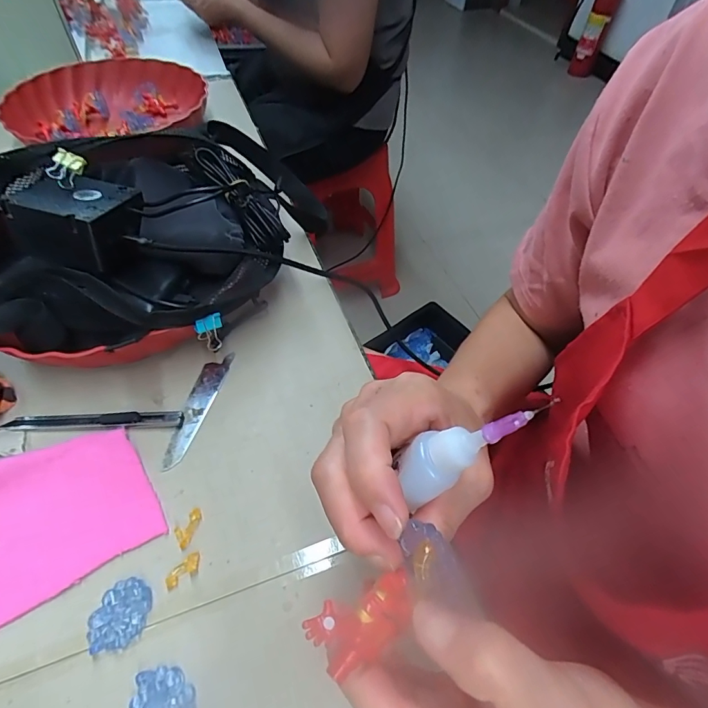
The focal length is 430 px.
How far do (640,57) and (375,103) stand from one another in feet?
2.558

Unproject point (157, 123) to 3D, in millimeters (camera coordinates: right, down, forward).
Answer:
(-261, -305, 572)

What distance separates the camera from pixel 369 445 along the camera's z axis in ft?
0.526

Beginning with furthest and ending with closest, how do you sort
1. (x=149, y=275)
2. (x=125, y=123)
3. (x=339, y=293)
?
(x=339, y=293)
(x=125, y=123)
(x=149, y=275)

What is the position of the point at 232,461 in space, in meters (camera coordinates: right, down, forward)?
(-0.089, 0.078, 0.312)

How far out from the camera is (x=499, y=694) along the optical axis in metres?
0.132

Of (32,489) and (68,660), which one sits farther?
(32,489)

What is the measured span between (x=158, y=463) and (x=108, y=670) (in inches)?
4.71

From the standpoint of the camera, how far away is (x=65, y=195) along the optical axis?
0.345 meters

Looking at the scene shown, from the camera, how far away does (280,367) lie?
363mm

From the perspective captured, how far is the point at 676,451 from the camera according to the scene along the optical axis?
0.193 m

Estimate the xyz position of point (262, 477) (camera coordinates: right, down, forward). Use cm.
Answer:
(-6.5, 8.8, 30.7)

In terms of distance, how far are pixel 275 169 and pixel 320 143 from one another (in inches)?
4.39

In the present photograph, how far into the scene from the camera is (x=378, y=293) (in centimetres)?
139.1

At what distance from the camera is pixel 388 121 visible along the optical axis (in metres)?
0.962

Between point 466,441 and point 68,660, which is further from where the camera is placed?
point 68,660

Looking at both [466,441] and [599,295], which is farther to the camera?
[599,295]

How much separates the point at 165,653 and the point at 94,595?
0.188 ft

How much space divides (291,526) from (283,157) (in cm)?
75.5

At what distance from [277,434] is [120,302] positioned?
0.147 m

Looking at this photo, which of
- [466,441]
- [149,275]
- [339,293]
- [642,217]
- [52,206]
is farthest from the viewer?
[339,293]

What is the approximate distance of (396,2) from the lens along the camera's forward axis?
77.3 cm

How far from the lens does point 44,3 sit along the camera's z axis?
0.578 meters
